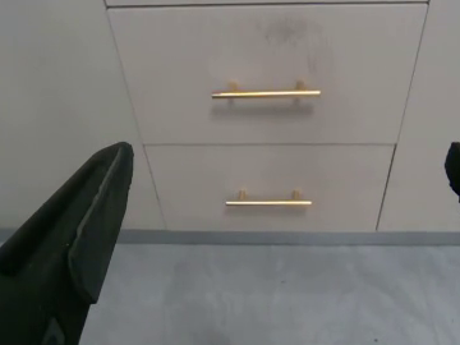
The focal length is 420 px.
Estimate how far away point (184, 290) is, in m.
0.800
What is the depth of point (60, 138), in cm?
69.8
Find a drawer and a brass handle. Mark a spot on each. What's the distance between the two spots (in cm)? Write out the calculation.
Drawer: at (337, 174), depth ≈ 74.7 cm
Brass handle: at (242, 202), depth ≈ 78.5 cm
Difference in the image plane ≈ 18.1 cm
Depth difference = 78.5 - 74.7 = 3.8 cm
Straight-line distance = √(difference in the image plane² + depth difference²) = √(18.1² + 3.8²) = 18.5 cm
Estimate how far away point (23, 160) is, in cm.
73.6
